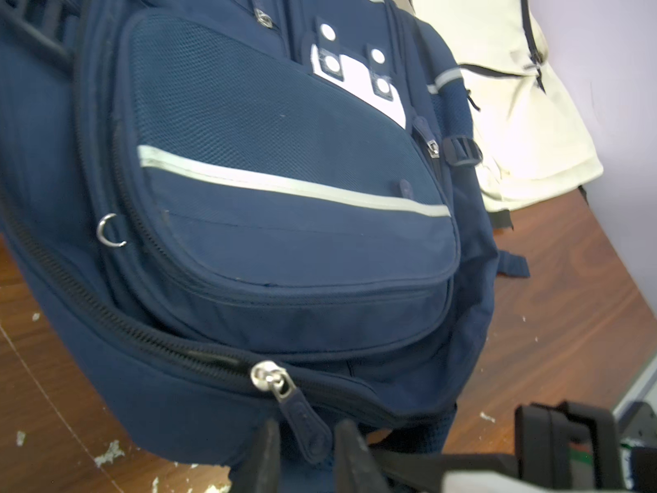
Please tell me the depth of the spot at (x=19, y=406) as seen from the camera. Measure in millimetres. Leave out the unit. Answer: 129
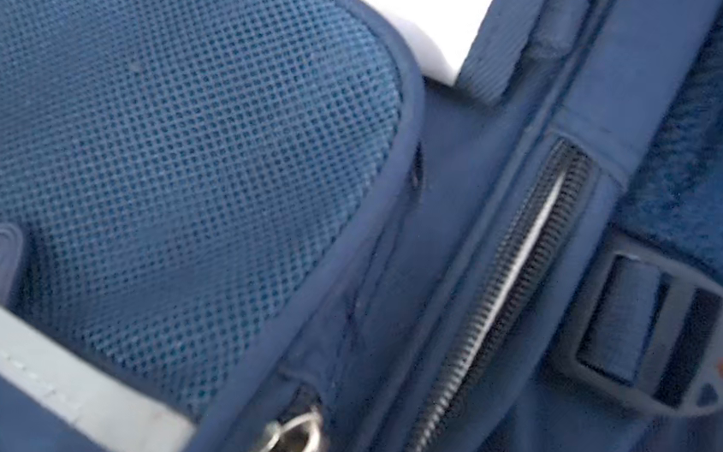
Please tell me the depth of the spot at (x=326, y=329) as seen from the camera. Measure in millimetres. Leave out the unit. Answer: 122
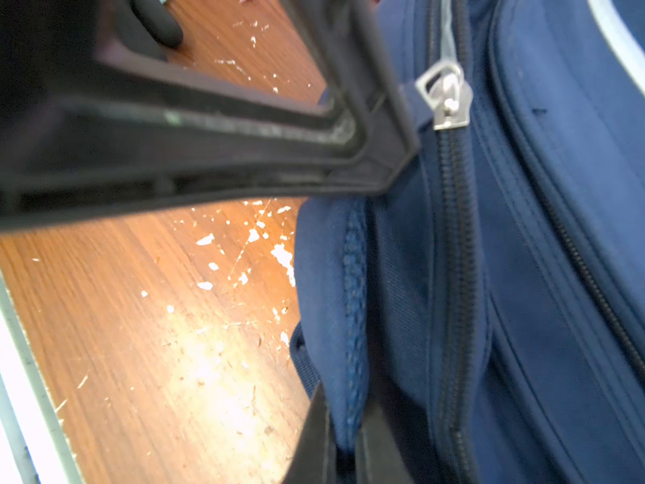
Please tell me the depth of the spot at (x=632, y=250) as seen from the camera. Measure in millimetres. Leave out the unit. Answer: 101
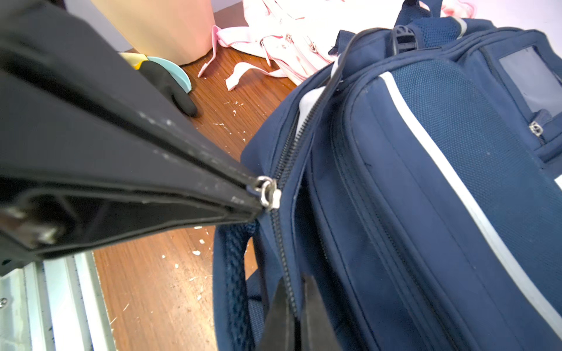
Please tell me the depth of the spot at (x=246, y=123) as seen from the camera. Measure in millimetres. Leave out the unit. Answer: 329
